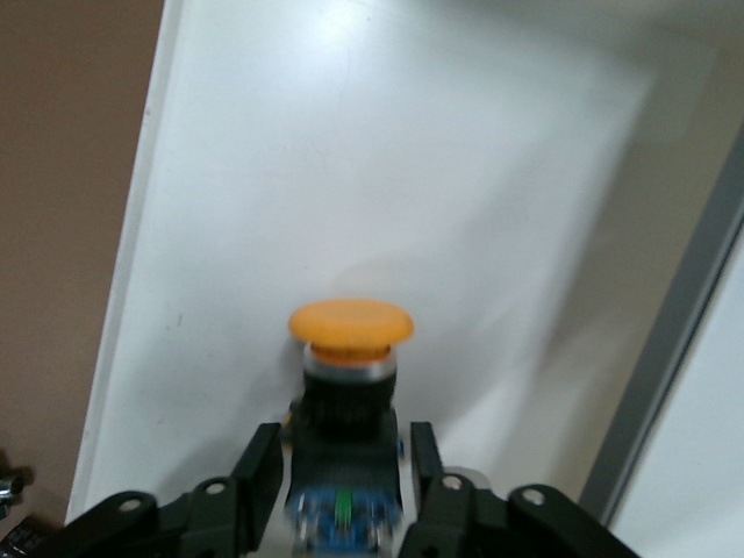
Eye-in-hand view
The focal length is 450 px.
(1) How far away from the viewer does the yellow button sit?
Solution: Roughly 139 millimetres.
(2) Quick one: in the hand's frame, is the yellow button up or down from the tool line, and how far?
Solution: Up: 48 millimetres.
